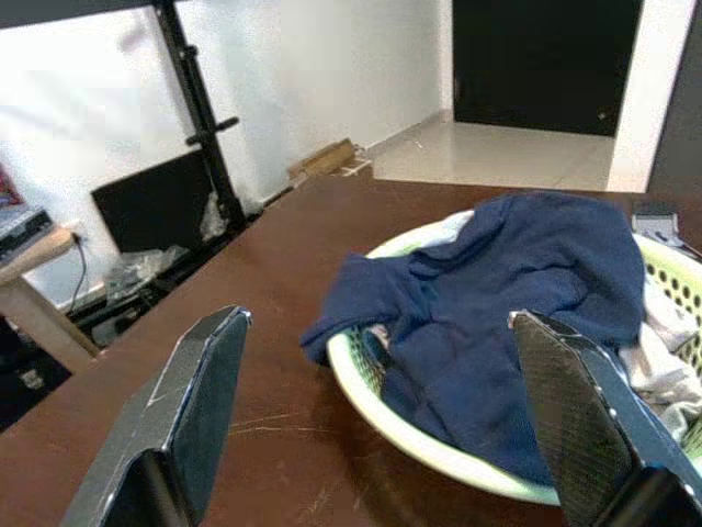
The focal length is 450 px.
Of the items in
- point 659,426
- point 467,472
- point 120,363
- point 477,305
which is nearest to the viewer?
point 659,426

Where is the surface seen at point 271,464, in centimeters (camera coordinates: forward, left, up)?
(33.7, 6.2, -15.2)

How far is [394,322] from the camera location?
12.97 inches

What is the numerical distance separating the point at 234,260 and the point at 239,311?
0.533 m

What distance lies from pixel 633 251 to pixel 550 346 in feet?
0.989

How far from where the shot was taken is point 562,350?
0.296ft

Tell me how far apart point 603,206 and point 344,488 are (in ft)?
0.986

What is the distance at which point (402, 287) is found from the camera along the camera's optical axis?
34.6 cm

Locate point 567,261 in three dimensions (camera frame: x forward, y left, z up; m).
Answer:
(0.348, -0.166, 0.001)

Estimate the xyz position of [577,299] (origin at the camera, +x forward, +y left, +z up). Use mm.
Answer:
(325, -163, -26)

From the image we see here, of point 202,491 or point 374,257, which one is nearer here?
point 202,491

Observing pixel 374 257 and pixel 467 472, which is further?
pixel 374 257

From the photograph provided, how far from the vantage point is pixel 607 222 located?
35.7cm

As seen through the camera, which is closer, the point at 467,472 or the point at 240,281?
the point at 467,472

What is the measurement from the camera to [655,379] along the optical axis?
0.972 ft

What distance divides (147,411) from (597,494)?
0.075 metres

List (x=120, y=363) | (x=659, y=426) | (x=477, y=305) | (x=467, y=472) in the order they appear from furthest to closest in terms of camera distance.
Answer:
(x=120, y=363) > (x=477, y=305) > (x=467, y=472) > (x=659, y=426)

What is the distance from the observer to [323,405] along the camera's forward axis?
1.246 ft

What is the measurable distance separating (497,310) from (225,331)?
0.257 m

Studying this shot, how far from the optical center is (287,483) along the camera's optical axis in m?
0.323

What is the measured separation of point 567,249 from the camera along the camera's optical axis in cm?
35.0

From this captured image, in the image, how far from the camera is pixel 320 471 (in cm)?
32.9

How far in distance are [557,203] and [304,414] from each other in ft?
0.932
